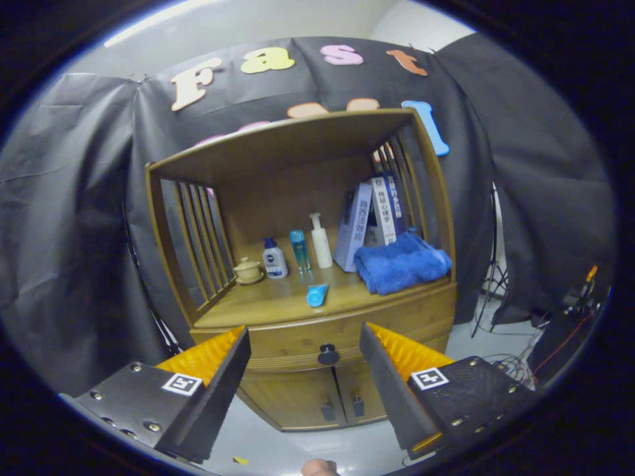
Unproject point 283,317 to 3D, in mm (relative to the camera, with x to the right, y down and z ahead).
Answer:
(-61, 165, 367)

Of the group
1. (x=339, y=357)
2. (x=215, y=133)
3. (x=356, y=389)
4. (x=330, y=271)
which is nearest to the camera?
(x=339, y=357)

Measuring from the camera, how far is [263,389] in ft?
1.260

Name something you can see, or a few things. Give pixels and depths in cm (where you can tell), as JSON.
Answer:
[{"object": "small lidded cup", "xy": [248, 270], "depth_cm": 60.5}, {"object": "folded blue towel", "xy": [401, 263], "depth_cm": 37.4}, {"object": "countertop", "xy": [254, 307], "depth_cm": 42.6}, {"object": "dark round knob", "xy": [329, 354], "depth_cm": 33.6}, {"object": "stand", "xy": [493, 263]}, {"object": "wooden cabinet", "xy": [300, 277], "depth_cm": 58.8}]

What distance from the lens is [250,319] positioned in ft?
1.219

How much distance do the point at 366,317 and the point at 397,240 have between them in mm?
241

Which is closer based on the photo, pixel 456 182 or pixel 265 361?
pixel 265 361

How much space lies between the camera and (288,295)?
475 millimetres

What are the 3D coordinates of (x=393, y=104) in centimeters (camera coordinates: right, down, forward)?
(31.8, -62.7, 68.4)

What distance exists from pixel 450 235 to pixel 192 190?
64.7 cm

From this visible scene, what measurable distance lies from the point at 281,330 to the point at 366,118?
47.4 centimetres

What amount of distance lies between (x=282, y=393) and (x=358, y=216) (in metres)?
0.540

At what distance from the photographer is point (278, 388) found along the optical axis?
0.383 metres

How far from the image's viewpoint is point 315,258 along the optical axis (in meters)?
0.694

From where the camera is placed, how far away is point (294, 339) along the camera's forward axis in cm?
35.0

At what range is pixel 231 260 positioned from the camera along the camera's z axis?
0.667 m

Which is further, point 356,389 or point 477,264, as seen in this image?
point 477,264

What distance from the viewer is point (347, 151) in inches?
23.32
